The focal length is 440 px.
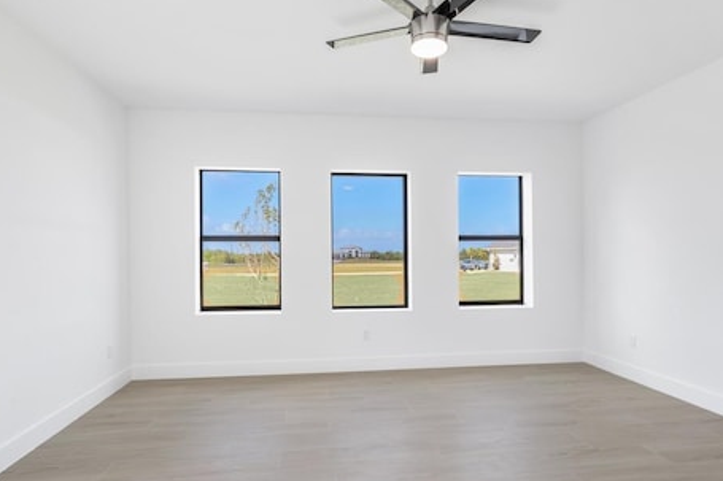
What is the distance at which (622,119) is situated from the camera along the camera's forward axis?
14.0 ft

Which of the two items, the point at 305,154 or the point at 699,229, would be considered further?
the point at 305,154

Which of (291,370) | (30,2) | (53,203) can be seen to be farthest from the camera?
(291,370)

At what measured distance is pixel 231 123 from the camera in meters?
4.40

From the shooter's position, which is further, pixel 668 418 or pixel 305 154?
pixel 305 154

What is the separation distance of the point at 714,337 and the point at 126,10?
454 centimetres

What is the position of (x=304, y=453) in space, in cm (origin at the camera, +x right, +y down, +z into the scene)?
(-34, 129, 264)

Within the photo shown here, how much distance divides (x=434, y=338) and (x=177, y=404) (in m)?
2.51

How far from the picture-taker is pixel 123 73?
3.48 metres

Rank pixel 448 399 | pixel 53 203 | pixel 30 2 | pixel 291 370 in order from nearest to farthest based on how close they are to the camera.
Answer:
pixel 30 2 < pixel 53 203 < pixel 448 399 < pixel 291 370

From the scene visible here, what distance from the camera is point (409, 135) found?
183 inches

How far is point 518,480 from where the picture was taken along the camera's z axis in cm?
228

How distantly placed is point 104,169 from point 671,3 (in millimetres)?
4209

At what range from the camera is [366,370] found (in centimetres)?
448

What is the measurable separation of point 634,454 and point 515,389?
129cm

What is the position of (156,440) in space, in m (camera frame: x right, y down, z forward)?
(-1.33, 1.30, 2.85)

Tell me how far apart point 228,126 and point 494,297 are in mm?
3339

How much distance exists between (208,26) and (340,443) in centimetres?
272

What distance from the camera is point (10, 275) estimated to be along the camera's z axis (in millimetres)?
2569

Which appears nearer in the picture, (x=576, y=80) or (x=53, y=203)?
(x=53, y=203)

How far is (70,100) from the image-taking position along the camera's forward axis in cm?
328

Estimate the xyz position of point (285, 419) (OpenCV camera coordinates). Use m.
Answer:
(-0.55, 1.30, 3.18)

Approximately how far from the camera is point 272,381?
163 inches
